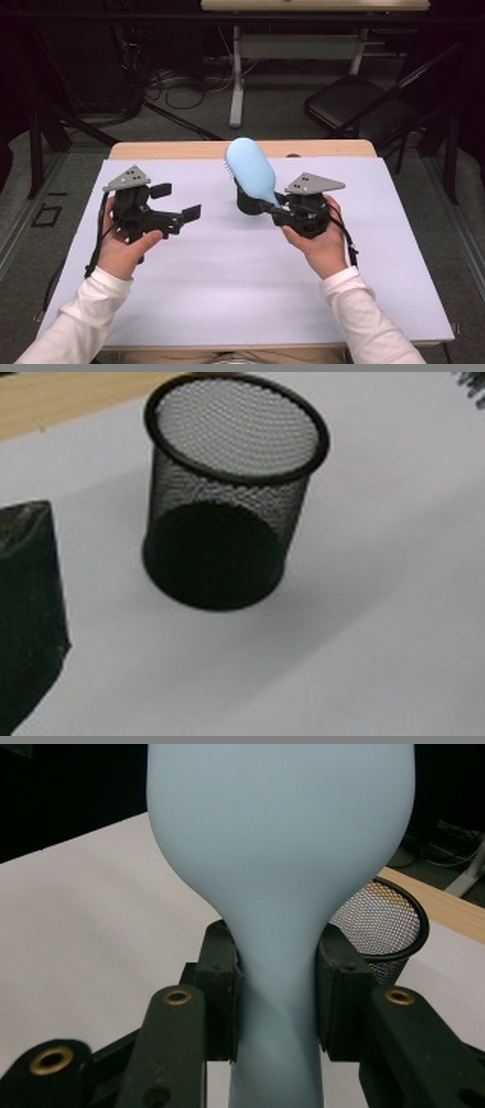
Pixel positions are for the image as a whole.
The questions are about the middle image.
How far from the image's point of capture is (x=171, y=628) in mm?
336

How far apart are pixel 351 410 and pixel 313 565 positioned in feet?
0.609

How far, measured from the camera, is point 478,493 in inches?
17.98

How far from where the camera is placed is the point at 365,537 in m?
0.406

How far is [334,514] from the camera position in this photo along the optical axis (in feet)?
1.364

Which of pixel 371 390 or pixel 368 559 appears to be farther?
pixel 371 390

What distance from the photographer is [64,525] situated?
0.376 m

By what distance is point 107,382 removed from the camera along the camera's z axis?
1.715ft

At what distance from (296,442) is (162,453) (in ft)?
0.266

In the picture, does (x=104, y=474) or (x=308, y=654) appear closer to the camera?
(x=308, y=654)

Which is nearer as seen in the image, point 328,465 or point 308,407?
point 308,407

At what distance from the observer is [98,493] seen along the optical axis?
0.398 meters

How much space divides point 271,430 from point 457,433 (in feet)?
0.778

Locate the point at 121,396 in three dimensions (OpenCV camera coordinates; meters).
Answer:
(-0.095, -0.128, 0.511)

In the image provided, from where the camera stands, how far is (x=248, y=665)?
32.6 cm

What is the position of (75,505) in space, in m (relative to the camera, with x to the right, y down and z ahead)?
(-0.099, -0.030, 0.388)

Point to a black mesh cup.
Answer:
(231, 488)

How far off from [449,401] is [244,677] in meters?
0.354
